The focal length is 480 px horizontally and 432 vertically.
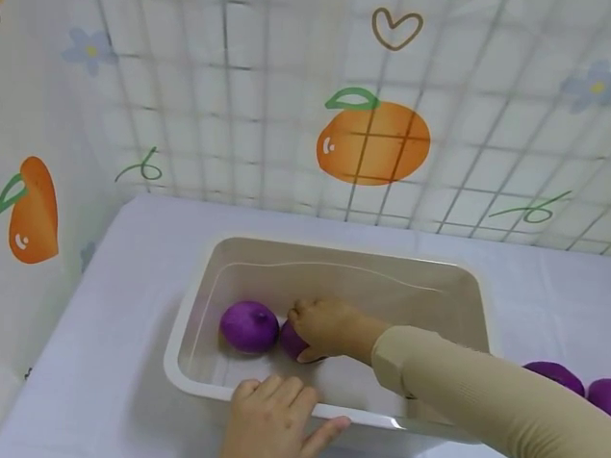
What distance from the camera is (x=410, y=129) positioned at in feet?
2.24

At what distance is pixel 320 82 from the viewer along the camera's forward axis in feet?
2.10

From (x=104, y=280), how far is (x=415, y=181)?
50.3 cm

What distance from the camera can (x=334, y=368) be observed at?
61.2 centimetres

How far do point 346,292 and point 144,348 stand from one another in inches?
11.39

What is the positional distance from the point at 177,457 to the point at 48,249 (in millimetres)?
366

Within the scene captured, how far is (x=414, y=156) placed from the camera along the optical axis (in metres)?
0.72

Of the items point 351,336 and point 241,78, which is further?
point 241,78

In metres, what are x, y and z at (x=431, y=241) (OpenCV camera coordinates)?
(0.210, 0.025, 0.833)

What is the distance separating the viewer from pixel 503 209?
0.77 meters

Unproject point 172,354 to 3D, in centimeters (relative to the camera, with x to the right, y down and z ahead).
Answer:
(-13.0, 13.6, 44.7)

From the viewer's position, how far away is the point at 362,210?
818 millimetres

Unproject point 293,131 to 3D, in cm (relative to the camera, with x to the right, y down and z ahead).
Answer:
(-1.9, -15.5, 71.0)

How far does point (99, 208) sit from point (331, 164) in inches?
16.81

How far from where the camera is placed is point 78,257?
0.84 meters

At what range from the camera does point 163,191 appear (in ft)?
2.81

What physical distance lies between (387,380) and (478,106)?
1.343ft

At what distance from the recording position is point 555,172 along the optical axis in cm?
70.9

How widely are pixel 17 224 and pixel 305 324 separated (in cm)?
37.3

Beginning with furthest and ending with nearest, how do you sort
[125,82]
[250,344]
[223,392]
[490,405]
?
[125,82] → [250,344] → [223,392] → [490,405]

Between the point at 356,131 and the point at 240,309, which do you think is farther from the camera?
the point at 356,131

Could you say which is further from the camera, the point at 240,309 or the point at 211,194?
the point at 211,194

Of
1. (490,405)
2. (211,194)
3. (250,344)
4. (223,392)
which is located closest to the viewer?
(490,405)
